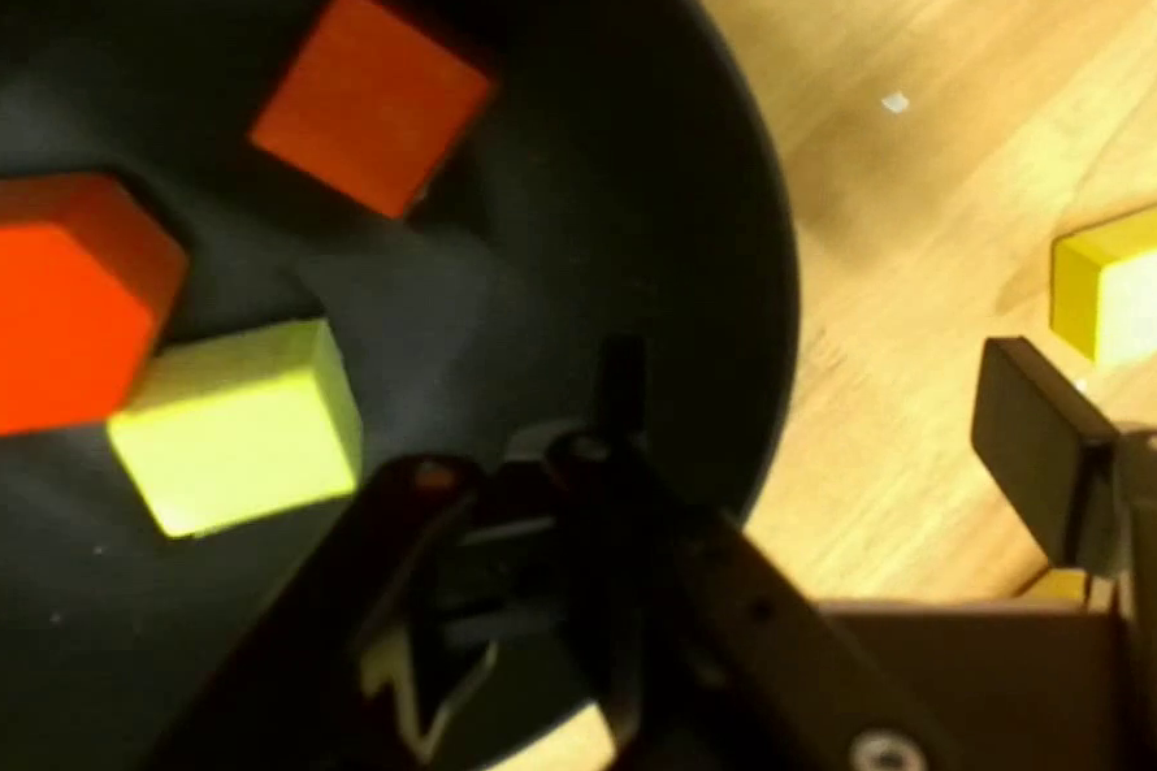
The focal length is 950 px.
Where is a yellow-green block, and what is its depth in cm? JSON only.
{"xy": [239, 428], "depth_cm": 16.4}
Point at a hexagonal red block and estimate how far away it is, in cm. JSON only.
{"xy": [37, 276], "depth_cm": 14.4}
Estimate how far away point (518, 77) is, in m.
0.173
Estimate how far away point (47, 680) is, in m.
0.176
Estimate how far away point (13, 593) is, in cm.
17.9
